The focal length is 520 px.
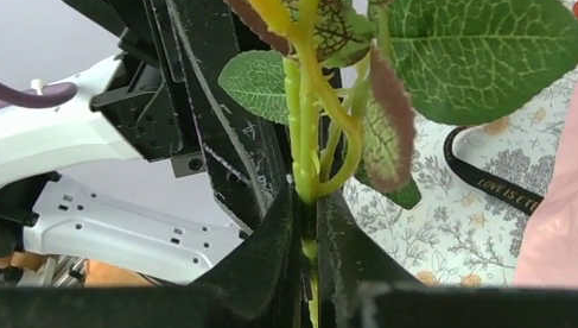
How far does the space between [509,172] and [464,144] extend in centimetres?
7.9

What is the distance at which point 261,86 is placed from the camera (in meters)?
0.130

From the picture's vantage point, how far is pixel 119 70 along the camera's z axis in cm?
33.6

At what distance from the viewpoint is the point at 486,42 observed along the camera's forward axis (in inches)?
3.57

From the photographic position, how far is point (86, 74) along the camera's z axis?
355 millimetres

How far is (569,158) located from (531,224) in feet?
0.245

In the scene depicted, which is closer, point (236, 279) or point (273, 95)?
point (236, 279)

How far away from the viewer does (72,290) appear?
36 mm

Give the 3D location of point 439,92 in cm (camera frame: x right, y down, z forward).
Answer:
(3.0, -1.4, 10.0)

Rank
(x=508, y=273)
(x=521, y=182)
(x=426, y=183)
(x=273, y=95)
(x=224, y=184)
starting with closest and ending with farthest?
(x=273, y=95) < (x=224, y=184) < (x=508, y=273) < (x=521, y=182) < (x=426, y=183)

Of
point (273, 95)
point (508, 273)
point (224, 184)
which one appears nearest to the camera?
point (273, 95)

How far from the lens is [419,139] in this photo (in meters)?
0.647

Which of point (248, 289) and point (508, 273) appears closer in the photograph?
point (248, 289)

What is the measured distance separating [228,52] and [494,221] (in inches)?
15.96

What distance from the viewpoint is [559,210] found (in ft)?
1.471

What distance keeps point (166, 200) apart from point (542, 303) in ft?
2.719

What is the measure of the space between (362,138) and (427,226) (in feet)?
1.572

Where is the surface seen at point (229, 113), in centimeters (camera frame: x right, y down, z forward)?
(-1.9, -1.7, 17.1)

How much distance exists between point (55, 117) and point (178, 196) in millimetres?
492

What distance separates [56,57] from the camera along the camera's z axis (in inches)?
26.64

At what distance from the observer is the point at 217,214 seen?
0.869 meters

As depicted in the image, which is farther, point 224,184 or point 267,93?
point 224,184

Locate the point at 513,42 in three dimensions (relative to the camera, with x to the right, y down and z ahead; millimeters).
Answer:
(40, -22, 88)
